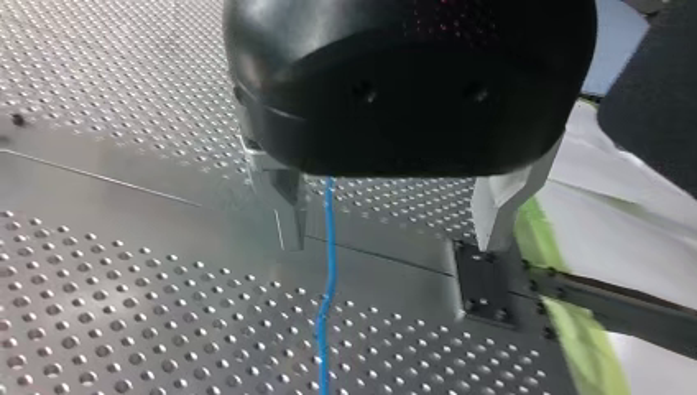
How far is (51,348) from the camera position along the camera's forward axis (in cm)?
29.8

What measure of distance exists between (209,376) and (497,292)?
0.878ft

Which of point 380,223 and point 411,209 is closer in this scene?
point 380,223

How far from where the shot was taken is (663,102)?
91.6 cm

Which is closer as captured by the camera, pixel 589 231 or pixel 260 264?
pixel 260 264

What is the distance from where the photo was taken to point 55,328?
0.309m

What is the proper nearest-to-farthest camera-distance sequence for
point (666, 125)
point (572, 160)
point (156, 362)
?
1. point (156, 362)
2. point (572, 160)
3. point (666, 125)

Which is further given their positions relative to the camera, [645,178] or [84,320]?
[645,178]

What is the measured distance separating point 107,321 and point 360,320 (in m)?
0.177

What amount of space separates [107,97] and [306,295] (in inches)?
12.48

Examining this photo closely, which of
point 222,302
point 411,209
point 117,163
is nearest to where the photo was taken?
point 222,302

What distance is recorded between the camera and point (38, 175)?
40.6 centimetres

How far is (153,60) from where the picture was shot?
620mm

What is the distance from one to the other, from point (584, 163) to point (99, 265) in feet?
2.418

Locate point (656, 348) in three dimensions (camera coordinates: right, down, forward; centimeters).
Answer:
(27.7, 12.3, 45.8)

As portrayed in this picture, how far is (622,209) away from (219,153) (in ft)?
1.790

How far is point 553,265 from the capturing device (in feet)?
1.733

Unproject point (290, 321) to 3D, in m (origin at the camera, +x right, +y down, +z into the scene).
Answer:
(-0.047, 0.080, 0.366)

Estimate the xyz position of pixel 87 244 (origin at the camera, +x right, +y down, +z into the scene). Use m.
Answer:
(-0.195, 0.023, 0.367)

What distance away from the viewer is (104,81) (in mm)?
547

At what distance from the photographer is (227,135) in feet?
1.768

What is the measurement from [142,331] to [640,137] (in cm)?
94.9

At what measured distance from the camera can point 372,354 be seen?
0.364 meters
